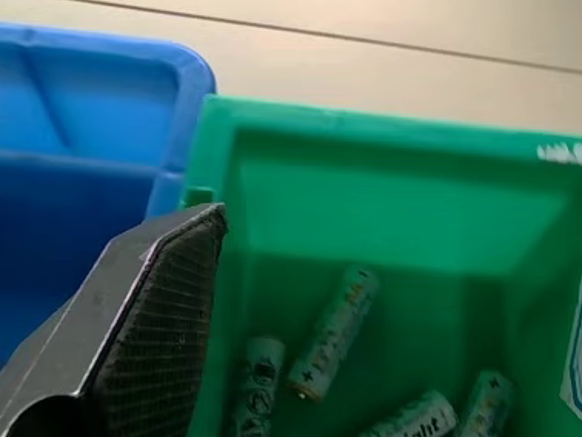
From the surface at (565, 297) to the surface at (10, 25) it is 19 cm.
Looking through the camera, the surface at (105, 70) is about 20 cm away.
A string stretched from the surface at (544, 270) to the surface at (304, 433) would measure 9 cm.
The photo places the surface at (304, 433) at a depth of 20 cm.
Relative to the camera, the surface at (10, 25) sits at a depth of 20 cm.
